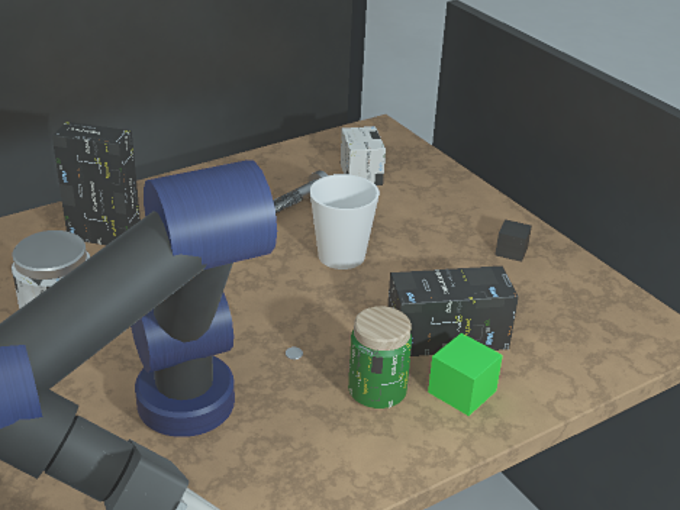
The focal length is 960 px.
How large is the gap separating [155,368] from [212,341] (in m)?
0.06

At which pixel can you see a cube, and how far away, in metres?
(464, 374), 1.002 metres

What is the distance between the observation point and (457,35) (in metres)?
1.58

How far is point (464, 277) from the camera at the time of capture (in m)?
1.10

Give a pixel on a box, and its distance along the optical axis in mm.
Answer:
(455, 306), 1069 mm

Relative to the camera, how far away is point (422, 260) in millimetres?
1262

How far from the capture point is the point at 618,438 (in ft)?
5.02

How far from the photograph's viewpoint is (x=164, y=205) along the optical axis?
719 millimetres

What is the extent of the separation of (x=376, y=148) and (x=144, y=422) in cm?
56.9

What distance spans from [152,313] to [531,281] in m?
0.53

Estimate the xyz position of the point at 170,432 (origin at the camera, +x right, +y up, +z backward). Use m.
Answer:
(-0.173, -0.182, -0.976)

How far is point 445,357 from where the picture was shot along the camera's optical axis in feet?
3.35

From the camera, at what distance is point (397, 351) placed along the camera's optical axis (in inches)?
38.83

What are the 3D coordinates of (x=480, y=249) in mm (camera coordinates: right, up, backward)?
(187, 7, -1287)

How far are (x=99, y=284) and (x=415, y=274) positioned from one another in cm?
47.9

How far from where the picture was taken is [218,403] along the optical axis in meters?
0.98
